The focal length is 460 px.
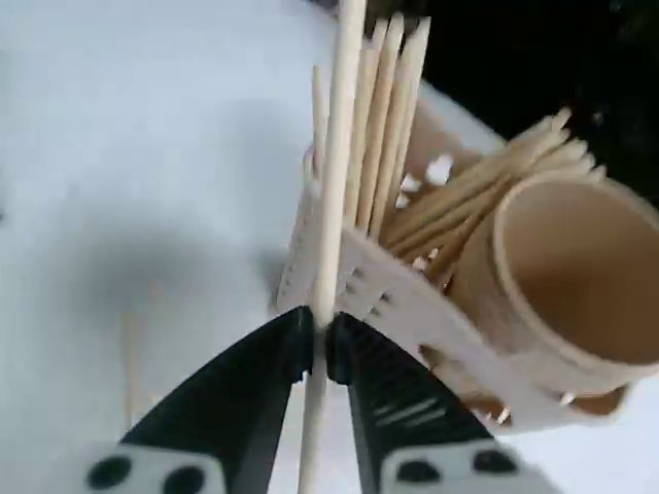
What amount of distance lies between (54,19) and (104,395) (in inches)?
12.28

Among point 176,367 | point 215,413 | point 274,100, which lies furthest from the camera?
point 274,100

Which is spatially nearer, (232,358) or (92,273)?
(232,358)

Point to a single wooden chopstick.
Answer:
(334, 206)

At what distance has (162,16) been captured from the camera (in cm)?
40.8

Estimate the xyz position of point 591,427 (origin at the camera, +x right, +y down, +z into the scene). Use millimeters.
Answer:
(178, 127, 329)

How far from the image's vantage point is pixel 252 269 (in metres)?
0.32

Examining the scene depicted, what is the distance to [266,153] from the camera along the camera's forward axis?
370mm

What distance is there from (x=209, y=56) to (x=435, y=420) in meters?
0.39

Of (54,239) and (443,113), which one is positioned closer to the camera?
(54,239)

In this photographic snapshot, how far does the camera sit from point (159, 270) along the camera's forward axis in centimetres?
30.8

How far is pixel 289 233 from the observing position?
0.34 metres

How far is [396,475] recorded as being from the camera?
75 mm

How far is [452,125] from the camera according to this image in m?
0.44

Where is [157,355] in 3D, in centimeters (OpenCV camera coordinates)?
(-11.1, 6.6, 28.3)

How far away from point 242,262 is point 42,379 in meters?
0.13

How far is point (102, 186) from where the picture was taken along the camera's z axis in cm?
32.4

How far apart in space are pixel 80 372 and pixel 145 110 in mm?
200
